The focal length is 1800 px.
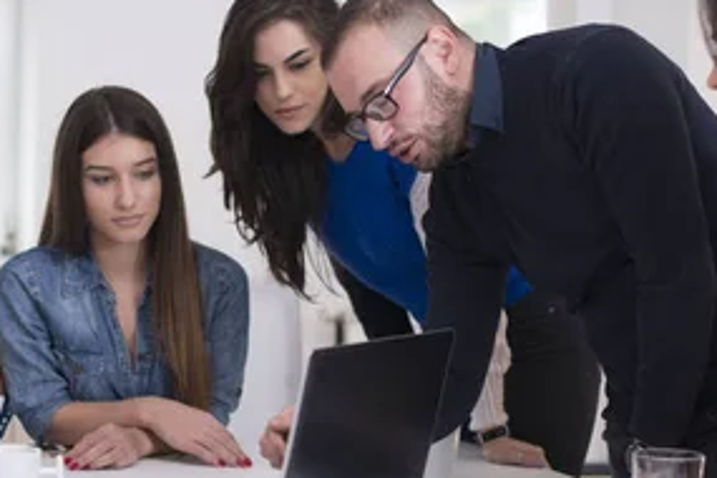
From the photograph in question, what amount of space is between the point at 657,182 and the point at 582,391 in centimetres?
99

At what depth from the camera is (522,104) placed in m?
2.44

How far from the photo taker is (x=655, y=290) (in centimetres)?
231

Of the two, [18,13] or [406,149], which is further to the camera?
[18,13]

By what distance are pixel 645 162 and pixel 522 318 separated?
930mm

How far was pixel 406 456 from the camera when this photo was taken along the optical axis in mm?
2145

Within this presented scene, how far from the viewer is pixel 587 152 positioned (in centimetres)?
239

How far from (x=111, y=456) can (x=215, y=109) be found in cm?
64

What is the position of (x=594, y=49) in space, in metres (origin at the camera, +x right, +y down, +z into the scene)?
(0.31, -0.25, 2.40)

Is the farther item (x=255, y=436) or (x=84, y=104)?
(x=255, y=436)

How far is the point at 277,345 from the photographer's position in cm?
380

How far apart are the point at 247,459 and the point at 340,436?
2.52 feet

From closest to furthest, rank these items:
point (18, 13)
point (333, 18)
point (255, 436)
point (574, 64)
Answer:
point (574, 64)
point (333, 18)
point (255, 436)
point (18, 13)

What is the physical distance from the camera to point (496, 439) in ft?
9.69

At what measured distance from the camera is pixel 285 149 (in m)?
2.96

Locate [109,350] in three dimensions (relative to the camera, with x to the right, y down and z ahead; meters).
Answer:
(-0.41, 0.18, 2.95)

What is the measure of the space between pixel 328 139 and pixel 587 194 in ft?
2.01

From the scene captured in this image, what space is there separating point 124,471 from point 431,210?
1.94 feet

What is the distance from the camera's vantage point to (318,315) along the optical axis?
448 centimetres

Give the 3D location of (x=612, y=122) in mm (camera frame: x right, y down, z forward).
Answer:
(328, -150, 2346)

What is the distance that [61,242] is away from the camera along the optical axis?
3019mm

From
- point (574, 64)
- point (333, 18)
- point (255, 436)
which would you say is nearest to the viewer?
point (574, 64)
